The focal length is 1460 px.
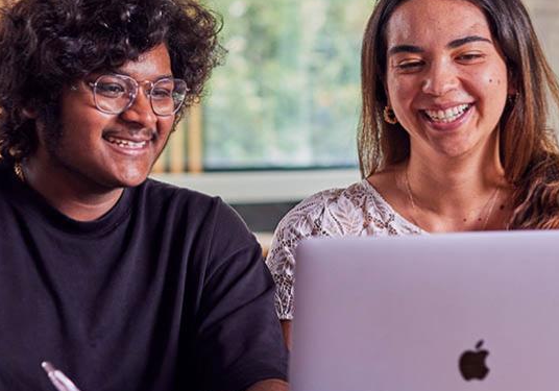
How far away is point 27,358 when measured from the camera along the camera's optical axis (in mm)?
2023

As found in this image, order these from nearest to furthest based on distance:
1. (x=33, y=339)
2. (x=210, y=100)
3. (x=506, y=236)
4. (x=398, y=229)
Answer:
1. (x=506, y=236)
2. (x=33, y=339)
3. (x=398, y=229)
4. (x=210, y=100)

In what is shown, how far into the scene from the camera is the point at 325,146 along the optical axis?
556cm

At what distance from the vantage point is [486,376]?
1.48 meters

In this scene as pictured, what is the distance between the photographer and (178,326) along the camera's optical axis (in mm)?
2098

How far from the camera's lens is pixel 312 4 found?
18.2 feet

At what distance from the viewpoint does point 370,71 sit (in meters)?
2.51

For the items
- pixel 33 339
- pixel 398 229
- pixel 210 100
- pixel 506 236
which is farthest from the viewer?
pixel 210 100

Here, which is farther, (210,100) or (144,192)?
(210,100)

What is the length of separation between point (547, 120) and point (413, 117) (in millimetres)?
273

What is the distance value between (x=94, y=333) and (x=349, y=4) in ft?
12.0

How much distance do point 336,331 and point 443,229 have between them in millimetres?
1006

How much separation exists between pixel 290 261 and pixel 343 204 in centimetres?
15

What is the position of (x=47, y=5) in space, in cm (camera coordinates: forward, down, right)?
(221, -29, -35)

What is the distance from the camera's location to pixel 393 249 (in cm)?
142

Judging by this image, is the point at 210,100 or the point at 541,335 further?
the point at 210,100

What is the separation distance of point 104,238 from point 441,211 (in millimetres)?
611

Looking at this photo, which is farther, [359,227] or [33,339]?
[359,227]

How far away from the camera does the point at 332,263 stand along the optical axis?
141 cm

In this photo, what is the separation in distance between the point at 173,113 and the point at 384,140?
1.62ft

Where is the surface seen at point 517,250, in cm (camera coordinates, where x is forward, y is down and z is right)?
(146, 6, 24)

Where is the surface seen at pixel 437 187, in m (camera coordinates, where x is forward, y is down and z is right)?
(2.44, -0.01, 0.26)

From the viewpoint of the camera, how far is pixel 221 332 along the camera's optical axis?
2.07 m
